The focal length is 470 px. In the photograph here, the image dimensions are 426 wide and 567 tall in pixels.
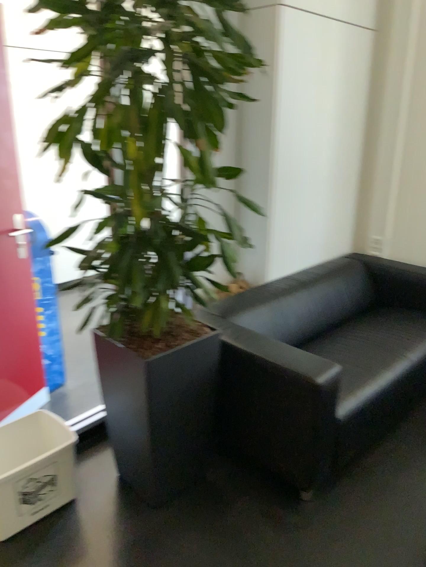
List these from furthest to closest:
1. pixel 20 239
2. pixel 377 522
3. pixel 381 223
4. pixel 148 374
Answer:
pixel 381 223 > pixel 20 239 > pixel 377 522 > pixel 148 374

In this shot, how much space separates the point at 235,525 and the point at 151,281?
1.09 metres

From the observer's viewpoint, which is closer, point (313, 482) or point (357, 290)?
point (313, 482)

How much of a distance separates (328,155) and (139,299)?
1.85 meters

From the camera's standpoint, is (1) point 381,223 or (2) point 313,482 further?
(1) point 381,223

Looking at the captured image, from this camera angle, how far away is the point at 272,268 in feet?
9.51

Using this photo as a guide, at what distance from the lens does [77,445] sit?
242 cm

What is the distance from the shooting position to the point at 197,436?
81.4 inches

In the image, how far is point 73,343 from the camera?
11.2 feet

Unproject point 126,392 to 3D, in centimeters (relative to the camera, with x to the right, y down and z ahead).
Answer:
(-36, 48, 197)

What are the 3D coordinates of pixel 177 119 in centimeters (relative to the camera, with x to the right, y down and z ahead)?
(-11, -48, 145)

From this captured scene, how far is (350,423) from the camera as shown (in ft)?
6.72

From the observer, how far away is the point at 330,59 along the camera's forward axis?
2809mm

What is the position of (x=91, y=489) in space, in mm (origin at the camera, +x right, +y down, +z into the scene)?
(-542, 951, 2121)

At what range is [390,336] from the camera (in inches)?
108

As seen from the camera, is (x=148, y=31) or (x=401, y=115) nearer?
(x=148, y=31)

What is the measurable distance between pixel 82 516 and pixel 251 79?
2285 mm

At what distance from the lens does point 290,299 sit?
2648 mm

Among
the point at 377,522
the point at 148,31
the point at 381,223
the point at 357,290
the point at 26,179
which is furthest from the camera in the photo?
the point at 26,179

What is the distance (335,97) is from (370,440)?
6.60 ft

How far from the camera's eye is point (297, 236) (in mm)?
2979

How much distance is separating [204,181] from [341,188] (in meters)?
1.85

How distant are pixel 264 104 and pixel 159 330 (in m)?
1.44
